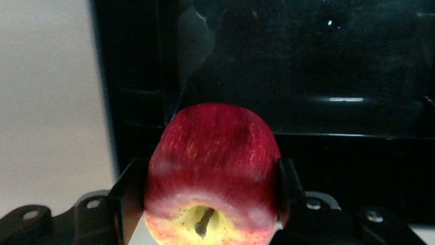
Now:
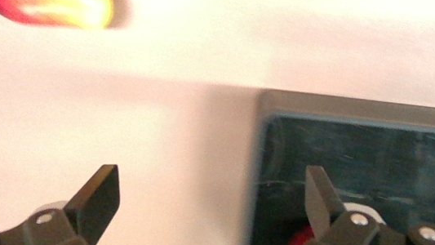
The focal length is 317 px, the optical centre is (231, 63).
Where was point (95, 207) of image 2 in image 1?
on the gripper
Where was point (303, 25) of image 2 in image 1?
out of view
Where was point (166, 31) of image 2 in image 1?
out of view
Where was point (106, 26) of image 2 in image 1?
out of view
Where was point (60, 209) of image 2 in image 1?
on the gripper
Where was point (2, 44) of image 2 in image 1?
out of view
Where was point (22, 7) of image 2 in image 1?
out of view
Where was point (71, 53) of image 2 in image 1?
out of view
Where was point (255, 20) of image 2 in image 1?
out of view
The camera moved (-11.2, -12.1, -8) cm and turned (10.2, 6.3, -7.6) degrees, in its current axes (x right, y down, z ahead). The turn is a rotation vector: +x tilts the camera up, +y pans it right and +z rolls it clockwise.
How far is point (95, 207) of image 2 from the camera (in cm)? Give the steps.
Match in image 1: it moves with the camera, so can't triangulate
Estimated depth ≈ 12.5 cm
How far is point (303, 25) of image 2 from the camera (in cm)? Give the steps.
Match in image 1: out of view, so can't triangulate
Estimated depth ≈ 32.9 cm
